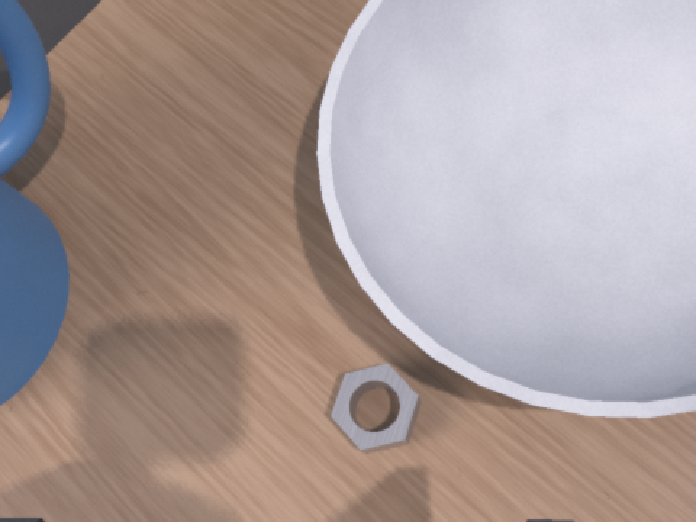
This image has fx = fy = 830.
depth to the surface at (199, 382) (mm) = 224
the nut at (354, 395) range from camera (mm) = 208
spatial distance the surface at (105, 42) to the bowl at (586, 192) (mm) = 157
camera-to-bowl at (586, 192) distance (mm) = 218
